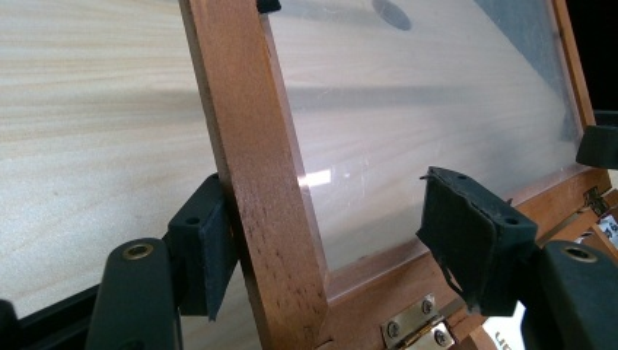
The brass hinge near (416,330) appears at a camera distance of 8 cm.
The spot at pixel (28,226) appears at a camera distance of 11 cm.
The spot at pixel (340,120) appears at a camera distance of 20 cm.
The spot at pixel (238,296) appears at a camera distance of 12 cm.
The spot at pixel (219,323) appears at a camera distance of 12 cm.
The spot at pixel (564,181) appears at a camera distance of 18 cm.
